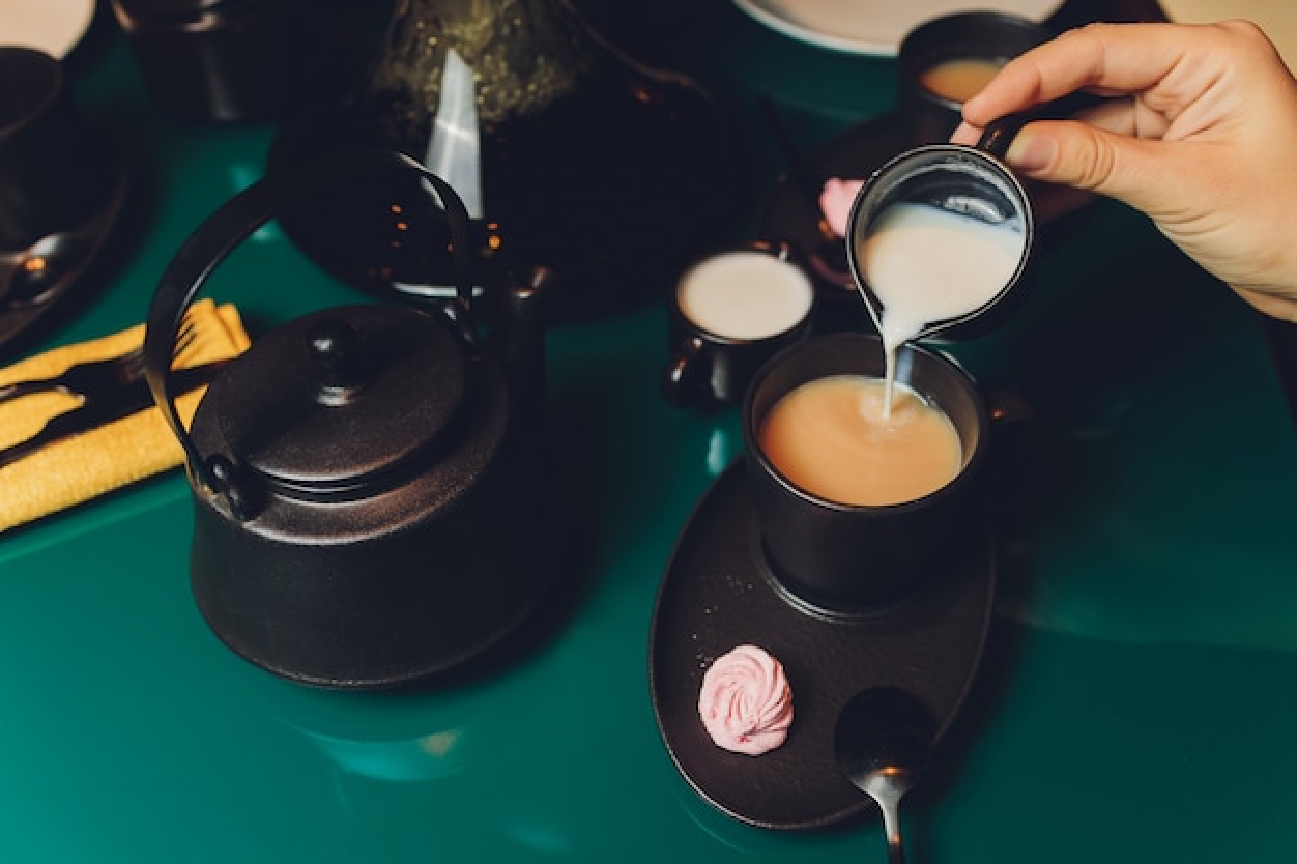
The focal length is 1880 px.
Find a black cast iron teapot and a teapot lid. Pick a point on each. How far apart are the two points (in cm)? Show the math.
Black cast iron teapot: at (361, 463), depth ~ 66.9 cm
Teapot lid: at (342, 396), depth ~ 68.3 cm
Gap in the image plane ~ 2.6 cm
Depth gap = 68.3 - 66.9 = 1.4 cm
Distance = sqrt(gap in the image plane**2 + depth gap**2) = sqrt(2.6**2 + 1.4**2) = 3.0 cm
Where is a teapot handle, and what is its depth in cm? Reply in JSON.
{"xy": [241, 231], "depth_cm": 63.9}
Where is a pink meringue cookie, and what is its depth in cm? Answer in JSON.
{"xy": [746, 701], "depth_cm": 70.0}
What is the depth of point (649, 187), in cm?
88.5
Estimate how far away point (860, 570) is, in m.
0.715
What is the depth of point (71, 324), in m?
0.889
